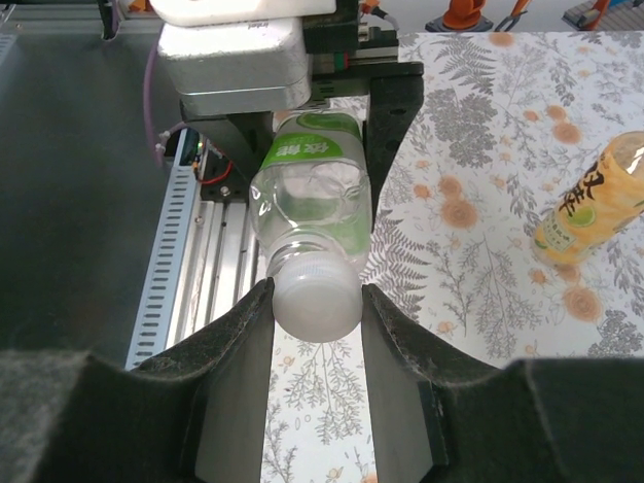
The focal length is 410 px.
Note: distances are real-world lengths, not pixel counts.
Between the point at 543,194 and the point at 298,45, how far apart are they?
51.6cm

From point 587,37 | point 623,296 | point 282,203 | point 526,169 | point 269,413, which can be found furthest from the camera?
point 587,37

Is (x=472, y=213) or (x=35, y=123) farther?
(x=35, y=123)

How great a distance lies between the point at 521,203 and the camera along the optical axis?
1.724 ft

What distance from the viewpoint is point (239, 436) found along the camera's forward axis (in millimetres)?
84

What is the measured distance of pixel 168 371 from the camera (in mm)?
69

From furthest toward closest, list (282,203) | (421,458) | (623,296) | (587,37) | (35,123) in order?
(587,37) → (35,123) → (623,296) → (282,203) → (421,458)

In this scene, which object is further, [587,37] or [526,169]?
[587,37]

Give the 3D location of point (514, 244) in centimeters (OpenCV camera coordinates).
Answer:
(23.9, 0.4, 49.8)

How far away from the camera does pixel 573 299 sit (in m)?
0.463

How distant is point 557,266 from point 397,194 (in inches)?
8.33

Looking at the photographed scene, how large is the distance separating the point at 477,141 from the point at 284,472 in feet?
1.594

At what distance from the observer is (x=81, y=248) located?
51.3cm

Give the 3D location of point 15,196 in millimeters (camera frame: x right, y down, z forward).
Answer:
(-423, -63, 554)

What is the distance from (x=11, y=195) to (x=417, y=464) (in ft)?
2.192

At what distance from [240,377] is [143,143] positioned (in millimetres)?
591

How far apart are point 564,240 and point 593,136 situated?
0.242m

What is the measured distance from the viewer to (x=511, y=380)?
0.127 ft

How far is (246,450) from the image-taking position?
92 millimetres

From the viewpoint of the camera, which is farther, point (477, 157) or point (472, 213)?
point (477, 157)

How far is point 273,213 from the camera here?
177 mm

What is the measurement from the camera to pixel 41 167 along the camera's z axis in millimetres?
577

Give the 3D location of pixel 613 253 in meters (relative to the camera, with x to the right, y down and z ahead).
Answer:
(0.356, 0.015, 0.488)
